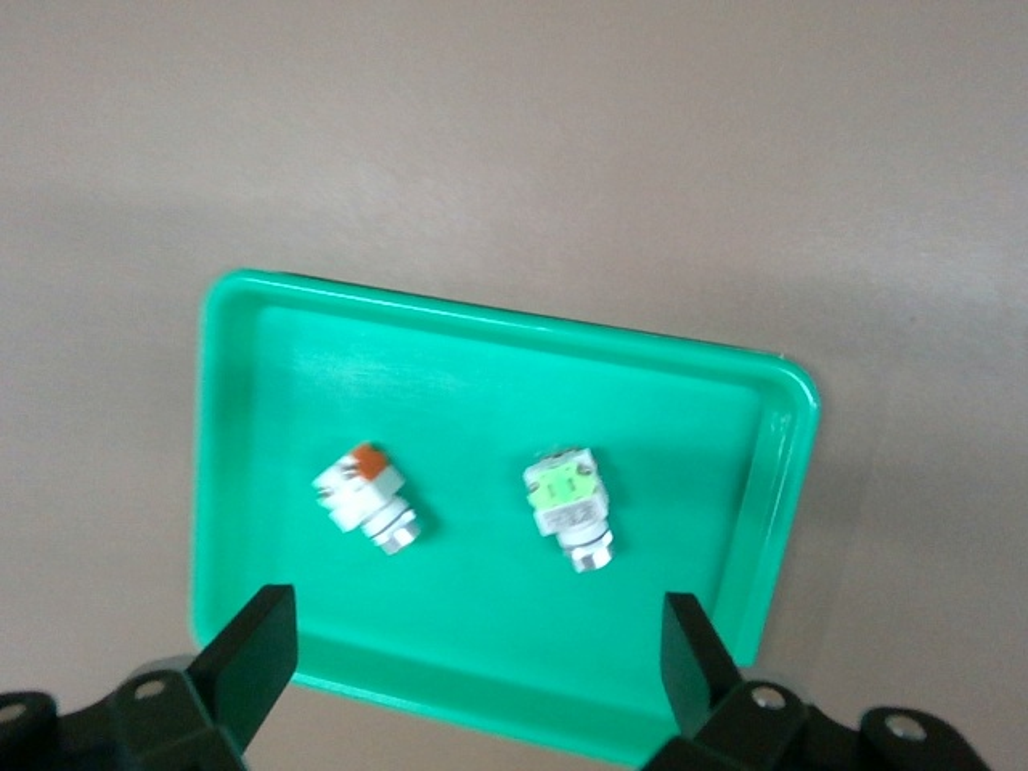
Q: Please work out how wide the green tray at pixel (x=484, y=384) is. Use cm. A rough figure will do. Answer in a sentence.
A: The green tray at pixel (x=484, y=384) is approximately 34 cm in width.
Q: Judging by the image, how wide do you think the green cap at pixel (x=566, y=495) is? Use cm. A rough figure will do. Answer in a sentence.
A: A gripper closing on the green cap at pixel (x=566, y=495) needs an opening of about 4 cm.
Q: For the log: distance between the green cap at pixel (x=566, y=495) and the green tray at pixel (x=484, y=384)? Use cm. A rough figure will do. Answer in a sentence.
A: Between the green cap at pixel (x=566, y=495) and the green tray at pixel (x=484, y=384), the distance is 8 cm.
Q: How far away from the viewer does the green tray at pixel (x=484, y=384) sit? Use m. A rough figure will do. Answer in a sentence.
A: The estimated depth of the green tray at pixel (x=484, y=384) from the camera is 0.36 m.
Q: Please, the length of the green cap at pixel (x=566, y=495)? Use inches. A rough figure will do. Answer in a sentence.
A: Tip to tip, the green cap at pixel (x=566, y=495) measures about 3 in.
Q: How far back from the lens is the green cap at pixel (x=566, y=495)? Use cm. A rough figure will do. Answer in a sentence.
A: The green cap at pixel (x=566, y=495) is at a depth of 33 cm.
